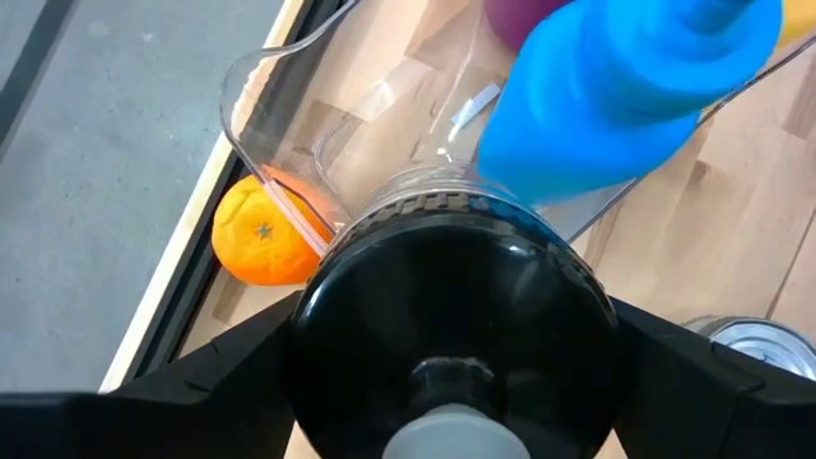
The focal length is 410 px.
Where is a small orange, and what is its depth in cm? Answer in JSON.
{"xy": [264, 254], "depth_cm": 23.7}
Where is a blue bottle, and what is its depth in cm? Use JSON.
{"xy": [627, 63], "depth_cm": 10.7}
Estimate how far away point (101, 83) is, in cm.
119.0
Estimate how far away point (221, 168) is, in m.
0.291
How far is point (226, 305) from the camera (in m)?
0.290
